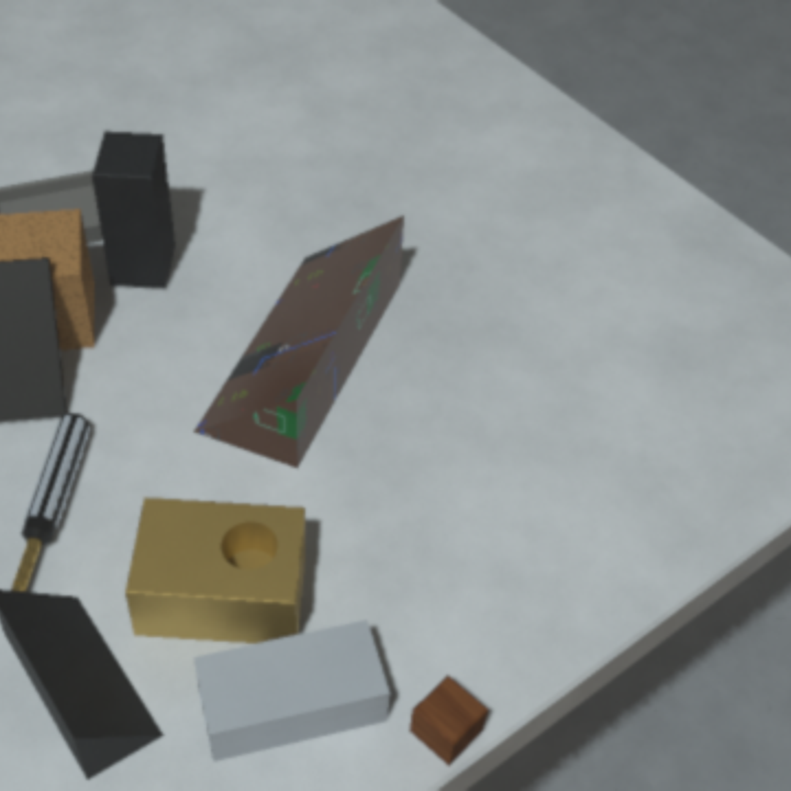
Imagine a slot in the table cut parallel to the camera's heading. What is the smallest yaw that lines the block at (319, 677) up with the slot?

71°

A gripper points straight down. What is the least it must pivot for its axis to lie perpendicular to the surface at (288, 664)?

0°

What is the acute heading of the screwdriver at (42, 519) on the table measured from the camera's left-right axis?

84°

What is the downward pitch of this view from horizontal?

50°

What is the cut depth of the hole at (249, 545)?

22 mm

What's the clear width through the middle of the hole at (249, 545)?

24 mm

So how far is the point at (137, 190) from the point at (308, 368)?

134 mm

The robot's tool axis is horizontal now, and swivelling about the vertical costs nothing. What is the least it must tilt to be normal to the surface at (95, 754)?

0°

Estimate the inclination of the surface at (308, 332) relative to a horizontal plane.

43°

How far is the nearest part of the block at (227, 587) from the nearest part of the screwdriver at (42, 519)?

43 mm

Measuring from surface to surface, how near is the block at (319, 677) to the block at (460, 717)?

10 mm

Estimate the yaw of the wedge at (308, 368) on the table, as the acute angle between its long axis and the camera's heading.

18°

